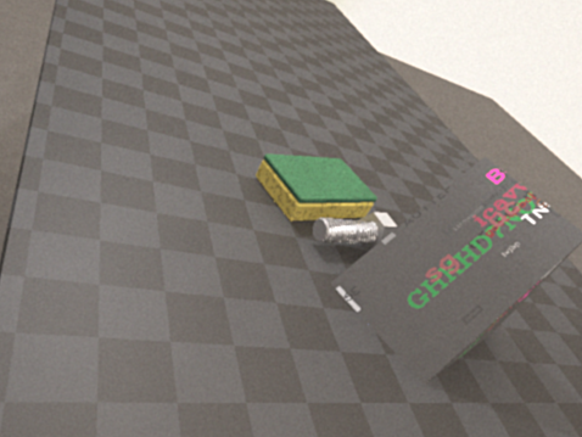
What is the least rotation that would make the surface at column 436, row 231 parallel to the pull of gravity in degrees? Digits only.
48
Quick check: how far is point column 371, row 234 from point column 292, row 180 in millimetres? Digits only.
83
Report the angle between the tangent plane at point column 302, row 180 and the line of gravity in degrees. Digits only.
90
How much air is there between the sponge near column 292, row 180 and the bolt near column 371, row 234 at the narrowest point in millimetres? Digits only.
16
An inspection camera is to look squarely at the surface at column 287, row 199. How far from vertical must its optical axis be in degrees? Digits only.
89
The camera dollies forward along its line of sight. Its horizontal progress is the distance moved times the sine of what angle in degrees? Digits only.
59
